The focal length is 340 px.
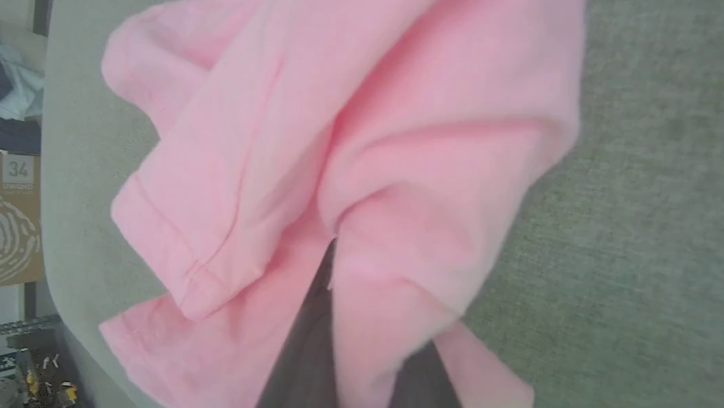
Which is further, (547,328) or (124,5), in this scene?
(124,5)

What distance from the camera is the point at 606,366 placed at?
0.101 meters

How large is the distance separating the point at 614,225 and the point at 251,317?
4.67 inches

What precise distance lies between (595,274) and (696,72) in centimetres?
6.1

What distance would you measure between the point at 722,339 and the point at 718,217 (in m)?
0.033

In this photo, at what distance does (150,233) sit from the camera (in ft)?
0.413

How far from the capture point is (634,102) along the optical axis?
0.322ft

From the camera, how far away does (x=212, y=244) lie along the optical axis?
11.6 centimetres

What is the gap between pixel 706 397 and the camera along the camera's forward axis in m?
0.090

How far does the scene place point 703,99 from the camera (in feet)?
0.298

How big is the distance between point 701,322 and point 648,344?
1.4 cm

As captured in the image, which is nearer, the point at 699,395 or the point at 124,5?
the point at 699,395

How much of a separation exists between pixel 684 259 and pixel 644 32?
0.211 ft

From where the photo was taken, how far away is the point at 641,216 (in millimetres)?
97

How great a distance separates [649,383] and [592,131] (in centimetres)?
7.5

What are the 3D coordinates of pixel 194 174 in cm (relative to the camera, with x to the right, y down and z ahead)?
(-5.9, -1.0, 11.6)

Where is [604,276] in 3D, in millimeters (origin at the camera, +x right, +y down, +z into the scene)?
(72, 21, 101)

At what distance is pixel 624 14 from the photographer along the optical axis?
10.0 centimetres

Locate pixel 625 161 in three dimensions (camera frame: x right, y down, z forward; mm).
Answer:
(76, -12, 99)

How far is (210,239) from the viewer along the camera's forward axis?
0.116m

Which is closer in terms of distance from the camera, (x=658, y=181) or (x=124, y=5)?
(x=658, y=181)
